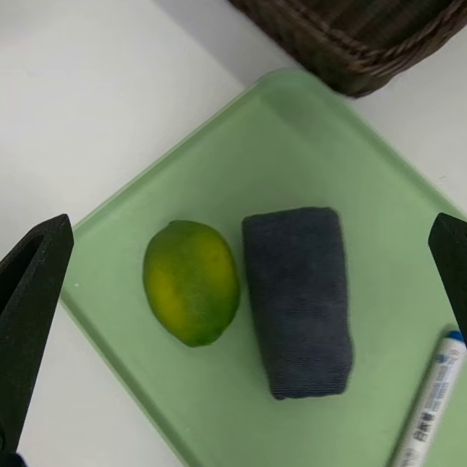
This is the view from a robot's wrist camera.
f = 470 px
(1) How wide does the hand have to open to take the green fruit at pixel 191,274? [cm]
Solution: Around 5.9 cm, I'd say.
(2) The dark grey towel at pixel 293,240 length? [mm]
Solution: I'd guess 119 mm.
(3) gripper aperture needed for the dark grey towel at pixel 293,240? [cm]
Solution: Around 6.2 cm across.
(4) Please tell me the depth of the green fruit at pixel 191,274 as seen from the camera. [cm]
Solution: Its depth is about 28.9 cm.
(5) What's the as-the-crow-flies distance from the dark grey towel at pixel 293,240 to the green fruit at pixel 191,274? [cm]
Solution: I get 7.2 cm.
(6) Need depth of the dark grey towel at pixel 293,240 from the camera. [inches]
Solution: Maybe 12.1 in.
